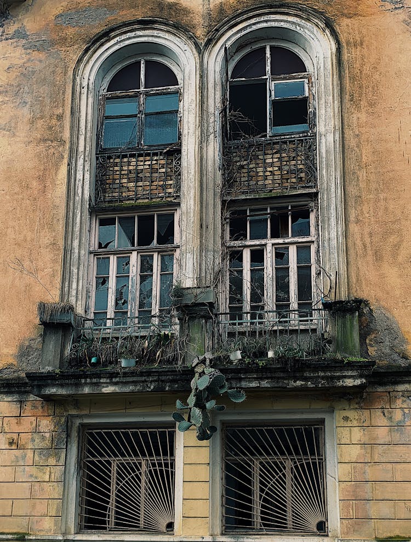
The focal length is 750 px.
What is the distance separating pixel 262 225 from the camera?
12.8 meters

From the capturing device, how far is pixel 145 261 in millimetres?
12875

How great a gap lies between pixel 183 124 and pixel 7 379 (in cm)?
527

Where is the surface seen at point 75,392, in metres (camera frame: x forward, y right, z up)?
(11.24, -1.94, -1.82)

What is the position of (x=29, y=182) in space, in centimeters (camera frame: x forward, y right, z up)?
(1319, -309, 155)

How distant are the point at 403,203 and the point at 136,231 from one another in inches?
177

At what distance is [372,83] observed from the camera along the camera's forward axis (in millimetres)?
12789

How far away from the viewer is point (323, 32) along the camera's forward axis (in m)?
13.2

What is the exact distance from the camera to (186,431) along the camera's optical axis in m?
11.2

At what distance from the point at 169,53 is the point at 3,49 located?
10.5ft

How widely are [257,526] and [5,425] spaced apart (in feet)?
13.8

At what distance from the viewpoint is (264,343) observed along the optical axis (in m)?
11.4

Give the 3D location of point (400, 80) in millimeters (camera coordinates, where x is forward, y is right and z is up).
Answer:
(12727, 3303, 3229)

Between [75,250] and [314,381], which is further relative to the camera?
[75,250]

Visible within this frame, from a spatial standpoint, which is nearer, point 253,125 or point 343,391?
point 343,391

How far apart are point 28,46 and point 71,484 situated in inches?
319

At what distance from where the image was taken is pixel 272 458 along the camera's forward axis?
1127 centimetres

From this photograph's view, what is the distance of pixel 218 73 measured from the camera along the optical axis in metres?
13.4

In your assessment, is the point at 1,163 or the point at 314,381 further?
the point at 1,163

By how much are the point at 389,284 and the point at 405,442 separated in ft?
7.94

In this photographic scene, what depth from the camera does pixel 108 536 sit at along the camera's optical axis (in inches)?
440
